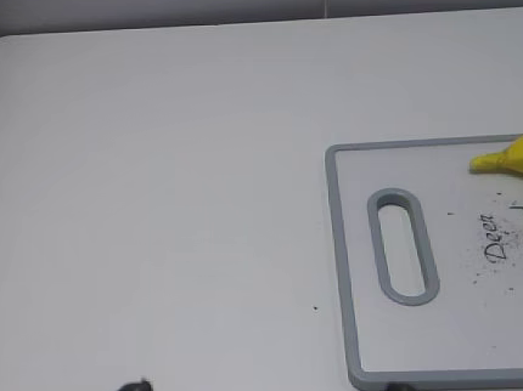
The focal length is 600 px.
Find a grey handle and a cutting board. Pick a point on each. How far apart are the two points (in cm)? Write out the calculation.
Grey handle: pixel (400, 197), depth ~ 46.9 cm
Cutting board: pixel (491, 287), depth ~ 40.9 cm
Gap across the image ~ 8.4 cm
Depth gap = 46.9 - 40.9 = 6.0 cm
Total distance = sqrt(gap across the image**2 + depth gap**2) = sqrt(8.4**2 + 6.0**2) = 10.3 cm
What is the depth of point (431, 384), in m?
0.369
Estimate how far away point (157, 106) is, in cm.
57.3
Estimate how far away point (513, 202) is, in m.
0.457
